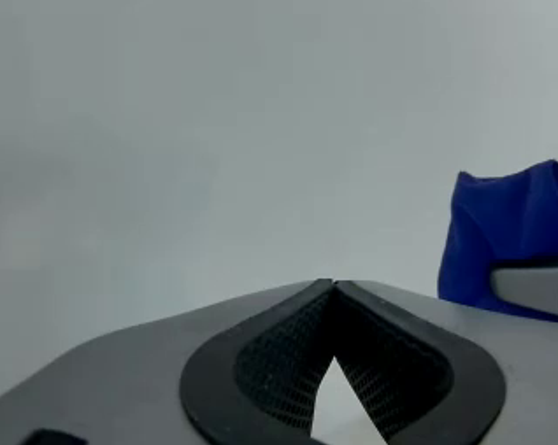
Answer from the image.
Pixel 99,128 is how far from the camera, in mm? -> roughly 306 mm
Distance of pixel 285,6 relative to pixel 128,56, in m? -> roughly 0.224 m
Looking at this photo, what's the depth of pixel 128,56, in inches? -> roughly 11.0 in
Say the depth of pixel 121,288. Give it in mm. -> roughly 383 mm
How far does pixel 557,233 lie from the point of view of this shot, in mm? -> roughly 103 mm
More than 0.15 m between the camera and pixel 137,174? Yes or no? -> yes
